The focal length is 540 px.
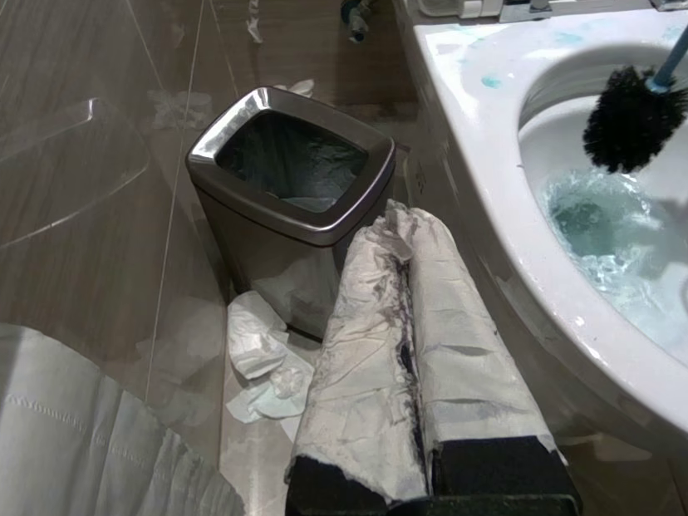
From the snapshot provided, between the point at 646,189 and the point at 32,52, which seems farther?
the point at 646,189

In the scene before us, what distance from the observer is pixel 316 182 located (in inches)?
30.55

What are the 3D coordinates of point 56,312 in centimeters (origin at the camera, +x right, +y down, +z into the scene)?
(-18.2, 3.4, 34.4)

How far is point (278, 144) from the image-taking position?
29.58 inches

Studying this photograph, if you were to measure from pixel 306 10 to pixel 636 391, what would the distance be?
86.3 cm

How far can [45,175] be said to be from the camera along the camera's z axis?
0.35 meters

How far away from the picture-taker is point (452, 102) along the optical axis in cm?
52.6

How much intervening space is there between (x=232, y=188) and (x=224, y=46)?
1.737 ft

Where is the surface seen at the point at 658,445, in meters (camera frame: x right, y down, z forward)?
(0.230, 0.137, 0.389)

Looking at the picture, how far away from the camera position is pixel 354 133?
0.69 m

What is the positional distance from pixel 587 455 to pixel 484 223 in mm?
464

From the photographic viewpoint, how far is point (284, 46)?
3.422 feet

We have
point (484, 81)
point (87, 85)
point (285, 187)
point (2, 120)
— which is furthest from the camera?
point (285, 187)

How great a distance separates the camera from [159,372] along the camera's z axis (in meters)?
0.52

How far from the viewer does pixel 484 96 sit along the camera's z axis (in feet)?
1.74

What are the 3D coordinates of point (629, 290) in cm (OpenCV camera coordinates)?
(32.4, 3.6, 60.7)

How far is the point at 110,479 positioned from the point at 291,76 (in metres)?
0.99

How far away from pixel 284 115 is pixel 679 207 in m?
0.50

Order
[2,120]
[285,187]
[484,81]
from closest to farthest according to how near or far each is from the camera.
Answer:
[2,120], [484,81], [285,187]

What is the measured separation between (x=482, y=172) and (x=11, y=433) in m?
0.40

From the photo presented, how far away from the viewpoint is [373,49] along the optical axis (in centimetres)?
104.1

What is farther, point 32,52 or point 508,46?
point 508,46

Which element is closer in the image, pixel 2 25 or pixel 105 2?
pixel 2 25
